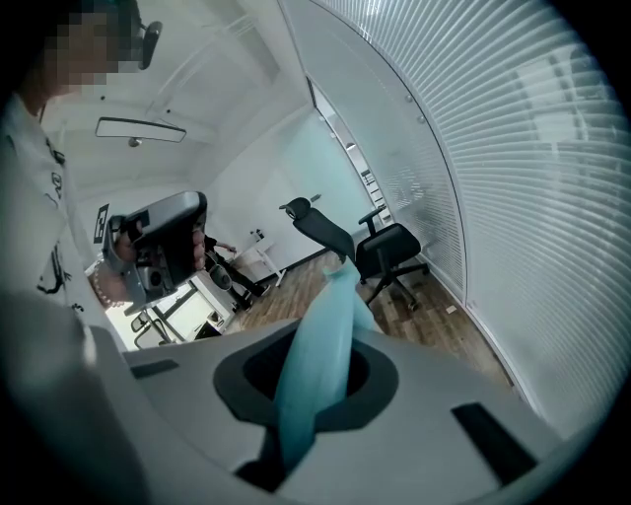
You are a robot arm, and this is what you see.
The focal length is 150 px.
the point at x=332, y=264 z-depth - 2.39 m.
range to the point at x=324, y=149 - 2.24 m.
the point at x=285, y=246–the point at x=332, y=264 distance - 1.14 m.
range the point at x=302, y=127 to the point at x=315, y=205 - 1.40 m.
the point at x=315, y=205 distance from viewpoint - 2.63 m.
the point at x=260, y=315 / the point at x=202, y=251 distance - 2.38 m.
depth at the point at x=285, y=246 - 3.01 m.
